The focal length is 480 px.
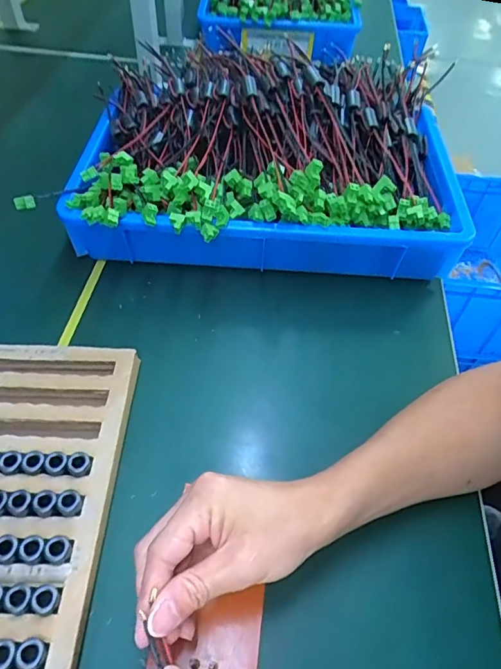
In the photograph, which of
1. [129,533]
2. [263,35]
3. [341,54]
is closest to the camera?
[129,533]

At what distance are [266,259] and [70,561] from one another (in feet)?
1.105

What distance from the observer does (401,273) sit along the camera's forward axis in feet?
1.732

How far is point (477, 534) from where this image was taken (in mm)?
366

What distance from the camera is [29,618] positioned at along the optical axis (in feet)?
1.028

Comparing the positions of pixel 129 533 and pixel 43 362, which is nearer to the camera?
pixel 129 533

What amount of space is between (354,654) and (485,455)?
16.7 cm

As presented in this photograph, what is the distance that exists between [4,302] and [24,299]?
22 mm

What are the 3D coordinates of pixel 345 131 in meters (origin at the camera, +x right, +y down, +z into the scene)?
(0.103, -0.219, 0.519)

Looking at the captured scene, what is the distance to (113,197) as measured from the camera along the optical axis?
495 millimetres

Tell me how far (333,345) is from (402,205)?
16.0 centimetres

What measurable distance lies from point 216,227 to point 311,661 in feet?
1.199

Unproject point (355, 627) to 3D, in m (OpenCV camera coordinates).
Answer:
(0.072, 0.200, 0.328)

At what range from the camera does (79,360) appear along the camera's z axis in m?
0.444

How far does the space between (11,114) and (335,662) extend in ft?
2.556

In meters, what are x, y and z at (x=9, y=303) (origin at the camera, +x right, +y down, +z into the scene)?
(-0.261, -0.033, 0.520)

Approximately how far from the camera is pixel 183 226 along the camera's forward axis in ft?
1.557

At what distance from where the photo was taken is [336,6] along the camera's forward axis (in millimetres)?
754

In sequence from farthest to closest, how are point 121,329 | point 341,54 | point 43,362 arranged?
point 341,54 > point 121,329 > point 43,362

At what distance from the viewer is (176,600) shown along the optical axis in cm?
27.5

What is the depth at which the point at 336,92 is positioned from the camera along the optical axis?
54.8 centimetres

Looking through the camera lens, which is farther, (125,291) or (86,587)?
(125,291)

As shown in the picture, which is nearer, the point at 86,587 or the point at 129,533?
the point at 86,587
